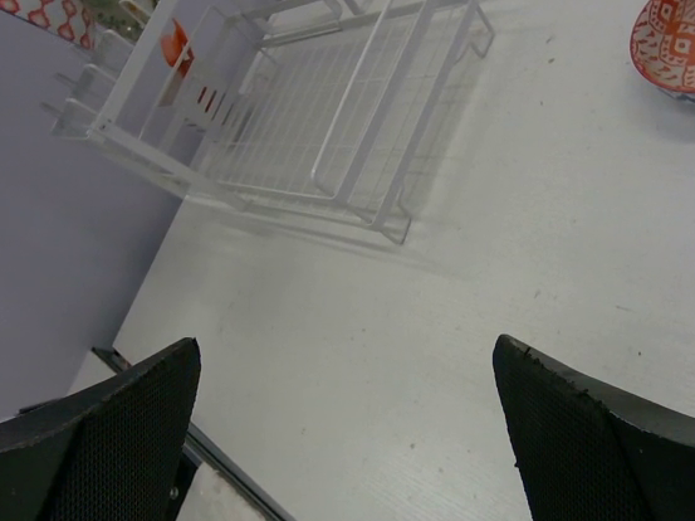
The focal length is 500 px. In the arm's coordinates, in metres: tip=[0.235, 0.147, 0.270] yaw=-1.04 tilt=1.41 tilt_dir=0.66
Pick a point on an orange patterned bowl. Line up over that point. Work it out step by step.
Orange patterned bowl: at (686, 45)
Where the gripper would land: (593, 444)
Error right in the picture ≈ 0.133 m
Error up in the picture ≈ 0.272 m
Picture right, in the arm's axes = (cos(yaw), sin(yaw)) = (cos(-1.04), sin(-1.04)) = (0.506, -0.862)
Picture up, in the arm's axes = (-sin(yaw), cos(yaw)) = (0.862, 0.506)
Move = error right × picture right + error up × picture up = 0.133 × (0.506, -0.862) + 0.272 × (0.862, 0.506) = (0.302, 0.023) m
New position = tip + move = (0.235, 0.147) + (0.302, 0.023) = (0.537, 0.170) m
Distance to move = √(0.302² + 0.023²) = 0.303 m
Already lined up (within 0.02 m)? 0.303 ≥ 0.02, so no
